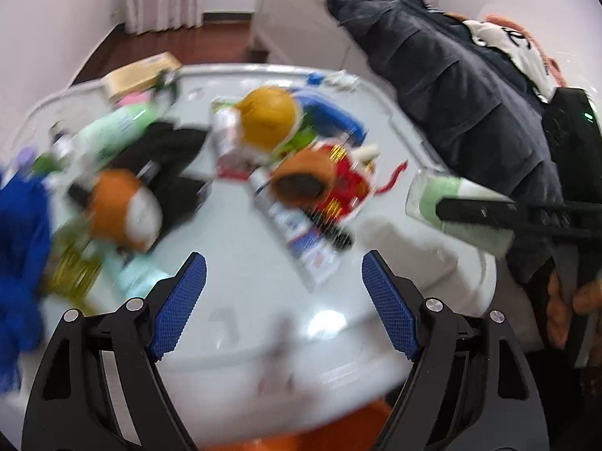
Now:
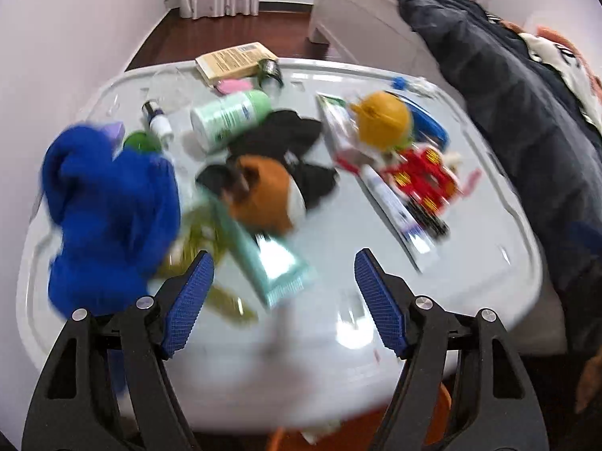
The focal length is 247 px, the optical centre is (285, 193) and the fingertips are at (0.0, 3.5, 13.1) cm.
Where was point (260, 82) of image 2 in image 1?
[154, 94]
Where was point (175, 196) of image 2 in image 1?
[50, 216]
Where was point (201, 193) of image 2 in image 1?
[75, 212]
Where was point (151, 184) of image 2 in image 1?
[32, 207]
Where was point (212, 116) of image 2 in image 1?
[94, 134]
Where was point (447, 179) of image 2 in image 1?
[355, 176]
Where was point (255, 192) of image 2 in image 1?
[95, 209]
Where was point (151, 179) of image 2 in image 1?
[32, 202]
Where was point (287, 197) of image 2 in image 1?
[126, 212]
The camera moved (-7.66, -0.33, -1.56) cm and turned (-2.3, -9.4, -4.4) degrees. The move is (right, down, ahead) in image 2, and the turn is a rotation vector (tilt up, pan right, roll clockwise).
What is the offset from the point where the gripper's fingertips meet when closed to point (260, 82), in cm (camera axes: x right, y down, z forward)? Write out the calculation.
Match in image 1: (154, 94)
Lens distortion: too large to triangulate
Depth ~ 28.8 cm
Right of the camera ~ -3.2 cm
Down from the camera ~ -14.0 cm
From the fingertips = (right, down, depth) - fingertips = (-3.2, -14.0, 28.8) - (0.0, 3.5, 13.1) = (-3.2, -17.5, 15.7) cm
Would the fingertips close on that exact spot? no
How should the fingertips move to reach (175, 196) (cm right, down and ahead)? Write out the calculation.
Match in image 1: (50, 216)
Lens distortion: too large to triangulate
Depth ~ 16.2 cm
Right of the camera ~ -7.8 cm
Down from the camera ~ 0.2 cm
From the fingertips = (right, down, depth) - fingertips = (-7.8, 0.2, 16.2) - (0.0, 3.5, 13.1) = (-7.8, -3.3, 3.1) cm
Would the fingertips close on that exact spot? no
